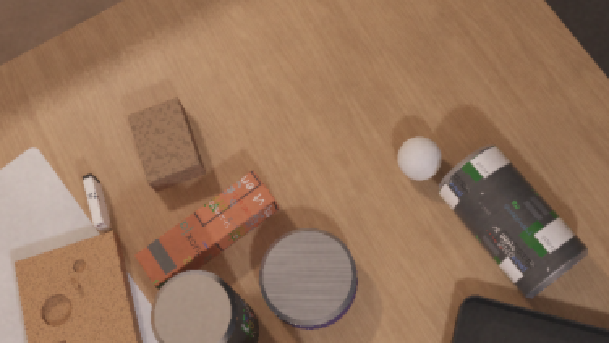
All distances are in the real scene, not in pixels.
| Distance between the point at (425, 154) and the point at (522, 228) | 108 millimetres |
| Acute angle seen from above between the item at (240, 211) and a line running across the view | 36 deg |
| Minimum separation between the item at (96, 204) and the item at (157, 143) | 49 millimetres |
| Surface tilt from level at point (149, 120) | 0 deg |
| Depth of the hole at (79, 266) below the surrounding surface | 5 millimetres |
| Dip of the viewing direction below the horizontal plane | 71 deg |
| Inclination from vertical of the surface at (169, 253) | 90 deg |
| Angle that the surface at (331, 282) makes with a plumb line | 90 deg |
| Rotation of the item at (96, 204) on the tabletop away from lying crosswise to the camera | 71 deg |
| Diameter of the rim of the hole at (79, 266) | 12 millimetres |
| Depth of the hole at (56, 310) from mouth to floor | 8 millimetres |
